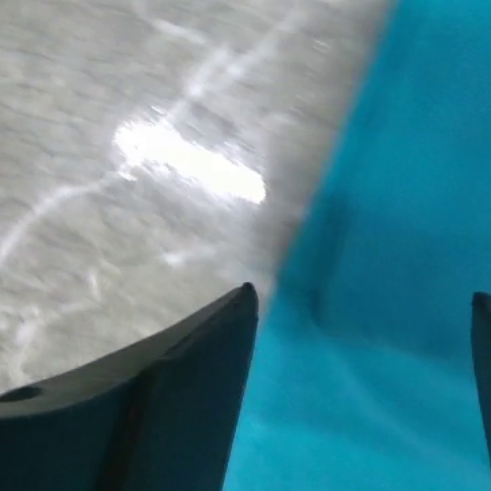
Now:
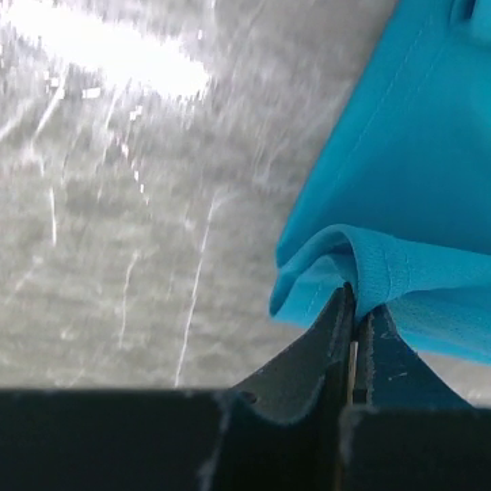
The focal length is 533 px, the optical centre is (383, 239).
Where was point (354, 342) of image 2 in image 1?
on the gripper
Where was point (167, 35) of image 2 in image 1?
[61, 304]
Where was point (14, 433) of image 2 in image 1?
on the gripper
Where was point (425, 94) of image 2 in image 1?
[288, 349]
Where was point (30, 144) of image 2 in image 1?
out of view
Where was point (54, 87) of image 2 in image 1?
out of view
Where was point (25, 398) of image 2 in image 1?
on the gripper
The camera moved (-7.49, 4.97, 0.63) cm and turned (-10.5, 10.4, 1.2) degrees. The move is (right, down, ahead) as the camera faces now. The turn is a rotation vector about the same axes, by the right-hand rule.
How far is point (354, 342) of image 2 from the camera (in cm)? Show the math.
Same point in image 1: it moves with the camera, so can't triangulate
Depth ≈ 10.6 cm
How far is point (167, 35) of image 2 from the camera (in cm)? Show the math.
Same point in image 1: (61, 304)
Lens distortion: small
Corrected for the turn = (61, 304) rotated by (10.5, -10.4, -1.2) degrees = (-85, 217)
Shift in x = -85 − 167 = -252 px
Pixels from centre = -85 − 383 = -468 px
Depth = (focal length × move right − pixels from centre × move ahead) / shift = (533 × (-7.49) − (-468) × 0.63) / (-252) = (-3992.17 − (-294.84)) / (-252) = -3697.33 / (-252) = 14.7 cm
